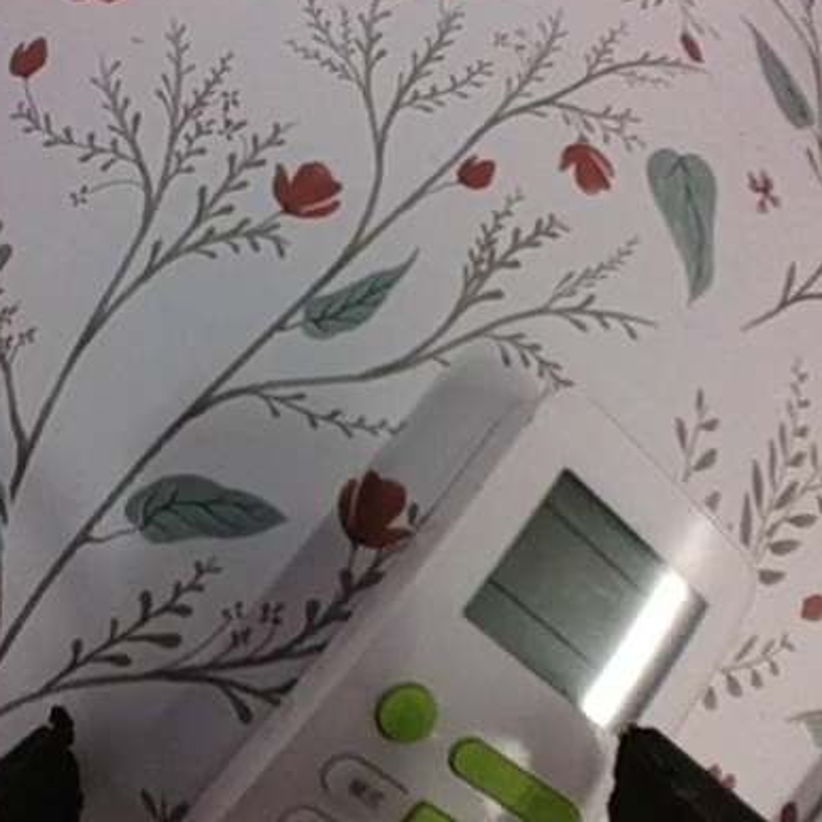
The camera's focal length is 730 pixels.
Are my finger tips less than 20 centimeters off from the floral-print table cover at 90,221? Return JSON.
Answer: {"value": true}
What's the distance from the claw tips to the green button at 478,763 in centimeters? Return JSON.
Answer: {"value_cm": 1.9}
